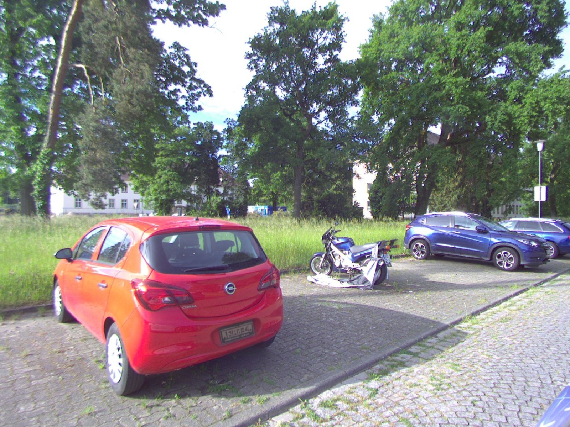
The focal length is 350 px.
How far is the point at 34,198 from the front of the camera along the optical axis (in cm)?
2138

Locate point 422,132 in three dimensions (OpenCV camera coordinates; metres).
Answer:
(15.08, -8.58, 38.25)

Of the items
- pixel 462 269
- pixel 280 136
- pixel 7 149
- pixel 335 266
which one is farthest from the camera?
pixel 7 149

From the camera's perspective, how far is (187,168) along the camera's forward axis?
54615mm

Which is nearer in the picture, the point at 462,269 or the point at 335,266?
the point at 335,266

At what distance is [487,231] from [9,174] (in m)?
26.5

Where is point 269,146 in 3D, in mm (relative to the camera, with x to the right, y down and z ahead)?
(-1308, -5369, 29491)

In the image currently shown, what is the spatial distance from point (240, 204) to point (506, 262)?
42122mm

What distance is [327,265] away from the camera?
8384mm

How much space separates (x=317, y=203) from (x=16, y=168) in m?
25.0

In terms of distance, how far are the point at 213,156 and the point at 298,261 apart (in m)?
44.9

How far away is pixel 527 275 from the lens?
29.4 ft

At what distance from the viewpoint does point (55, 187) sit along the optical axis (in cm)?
2657

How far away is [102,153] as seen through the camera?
20.1m

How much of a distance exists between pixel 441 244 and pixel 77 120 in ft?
59.6

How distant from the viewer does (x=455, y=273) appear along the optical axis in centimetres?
892

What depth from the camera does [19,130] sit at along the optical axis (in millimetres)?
23145

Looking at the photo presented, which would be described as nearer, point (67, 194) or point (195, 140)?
point (67, 194)

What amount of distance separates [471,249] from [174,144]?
1760 inches

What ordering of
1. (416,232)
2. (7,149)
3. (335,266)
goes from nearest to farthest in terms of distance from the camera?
(335,266) < (416,232) < (7,149)

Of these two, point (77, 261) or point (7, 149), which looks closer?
point (77, 261)

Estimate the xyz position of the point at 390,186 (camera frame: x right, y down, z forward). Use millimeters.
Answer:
(11907, -2941, 39419)

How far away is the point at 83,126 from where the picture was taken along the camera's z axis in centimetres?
1841
